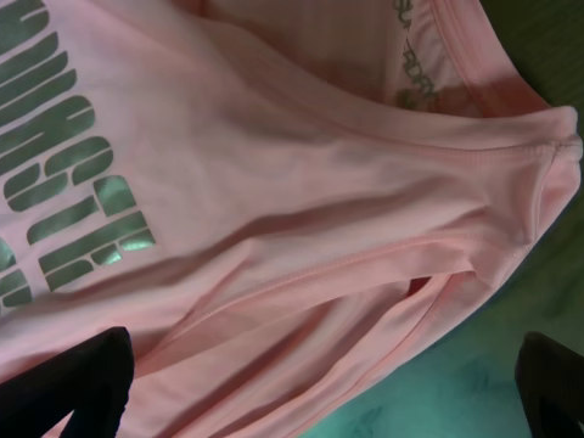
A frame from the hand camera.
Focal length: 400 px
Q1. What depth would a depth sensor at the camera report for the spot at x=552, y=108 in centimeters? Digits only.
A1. 17.0

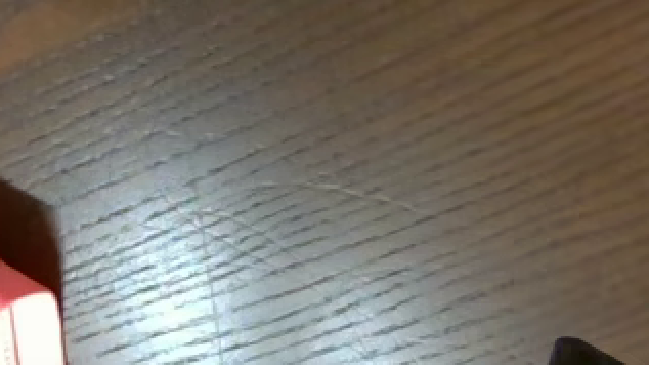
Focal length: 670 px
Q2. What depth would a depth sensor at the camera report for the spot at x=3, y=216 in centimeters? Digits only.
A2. 15.6

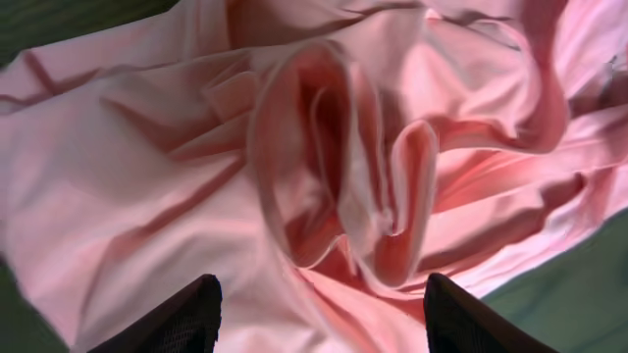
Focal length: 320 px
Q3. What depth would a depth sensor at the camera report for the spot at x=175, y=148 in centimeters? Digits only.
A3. 15.5

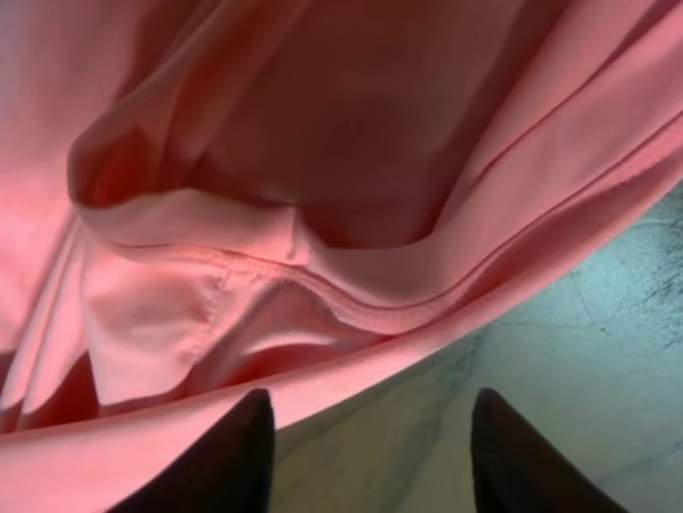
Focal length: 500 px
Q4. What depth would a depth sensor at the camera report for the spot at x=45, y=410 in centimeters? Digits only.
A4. 15.2

